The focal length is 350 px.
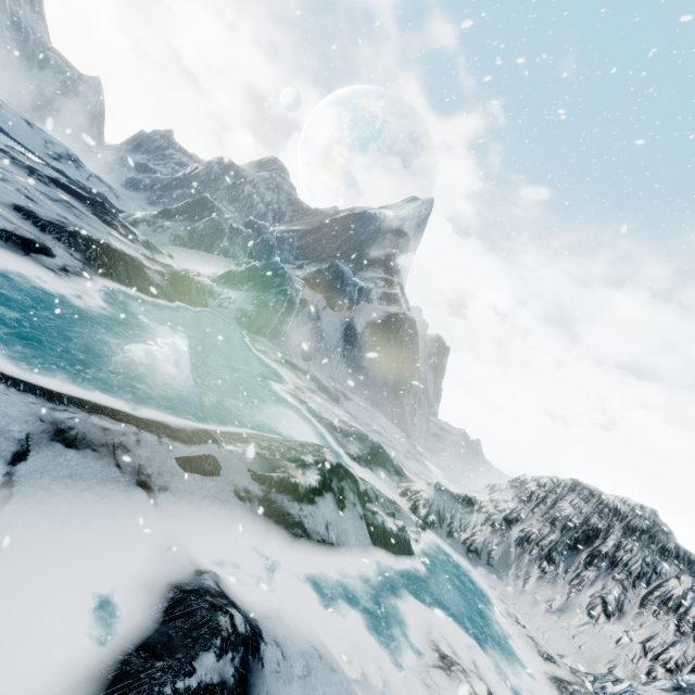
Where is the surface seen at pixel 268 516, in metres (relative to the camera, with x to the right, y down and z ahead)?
(-1.38, 2.96, 6.09)

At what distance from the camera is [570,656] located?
9352 mm

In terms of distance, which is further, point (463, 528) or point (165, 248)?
point (165, 248)

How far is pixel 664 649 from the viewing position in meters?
9.80

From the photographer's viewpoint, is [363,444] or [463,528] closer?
[463,528]

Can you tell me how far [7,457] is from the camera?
12.3 ft

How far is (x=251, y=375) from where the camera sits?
15.6m

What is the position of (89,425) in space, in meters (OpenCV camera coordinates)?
(-3.58, 1.08, 4.82)

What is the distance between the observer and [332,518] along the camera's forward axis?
713 centimetres

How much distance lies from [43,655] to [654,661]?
559 inches

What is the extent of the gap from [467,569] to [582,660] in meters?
3.33

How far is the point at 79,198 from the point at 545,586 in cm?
3093

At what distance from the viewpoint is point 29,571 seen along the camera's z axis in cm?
321

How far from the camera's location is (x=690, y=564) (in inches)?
469

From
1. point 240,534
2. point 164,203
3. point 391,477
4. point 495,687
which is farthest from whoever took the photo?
point 164,203

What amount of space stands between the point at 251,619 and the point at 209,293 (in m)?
22.1

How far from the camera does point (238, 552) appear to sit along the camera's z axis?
513 cm

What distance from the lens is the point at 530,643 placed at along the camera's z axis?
873cm

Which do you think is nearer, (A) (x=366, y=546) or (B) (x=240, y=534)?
(B) (x=240, y=534)

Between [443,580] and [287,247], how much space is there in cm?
4409

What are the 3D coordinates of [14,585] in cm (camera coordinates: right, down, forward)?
(-293, 210, 305)

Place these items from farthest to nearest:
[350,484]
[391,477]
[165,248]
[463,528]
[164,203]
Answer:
[164,203]
[165,248]
[391,477]
[463,528]
[350,484]

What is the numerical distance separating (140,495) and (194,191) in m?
84.1
